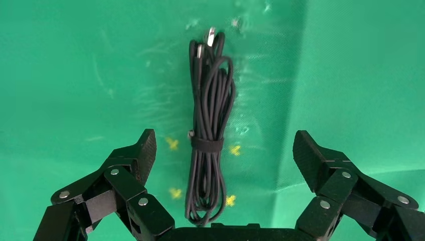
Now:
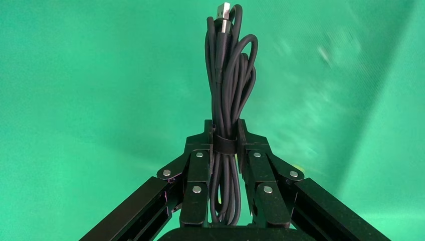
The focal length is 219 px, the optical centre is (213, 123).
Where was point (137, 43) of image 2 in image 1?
[41, 45]
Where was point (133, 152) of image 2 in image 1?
[72, 158]
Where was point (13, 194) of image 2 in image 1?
out of view
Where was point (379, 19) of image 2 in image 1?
out of view
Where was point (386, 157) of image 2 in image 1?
[319, 124]
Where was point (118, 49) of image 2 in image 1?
[23, 54]
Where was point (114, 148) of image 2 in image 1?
[52, 158]
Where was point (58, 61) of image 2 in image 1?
out of view
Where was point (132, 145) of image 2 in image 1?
[68, 152]
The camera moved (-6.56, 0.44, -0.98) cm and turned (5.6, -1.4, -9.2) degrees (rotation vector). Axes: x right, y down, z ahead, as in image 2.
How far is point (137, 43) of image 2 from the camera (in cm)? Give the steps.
Match in image 1: (41, 45)
Lens distortion: small
Corrected for the turn = (41, 45) rotated by (-5.6, 1.4, 9.2) degrees = (67, 45)
Shift in x = 67 − 137 = -70 px
Pixels from centre = 67 − 213 = -146 px
Depth = (focal length × move right − pixels from centre × move ahead) ÷ shift = (219 × (-6.56) − (-146) × (-0.98)) ÷ (-70) = (-1436.64 − 143.08) ÷ (-70) = -1579.72 ÷ (-70) = 22.6 cm
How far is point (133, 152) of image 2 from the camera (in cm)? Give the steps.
Match in image 1: (72, 158)
Lens distortion: small
Corrected for the turn = (72, 158) rotated by (-5.6, 1.4, 9.2) degrees = (72, 157)
Shift in x = 72 − 133 = -61 px
Pixels from centre = 72 − 213 = -141 px
Depth = (focal length × move right − pixels from centre × move ahead) ÷ shift = (219 × (-6.56) − (-141) × (-0.98)) ÷ (-61) = (-1436.64 − 138.18) ÷ (-61) = -1574.82 ÷ (-61) = 25.8 cm
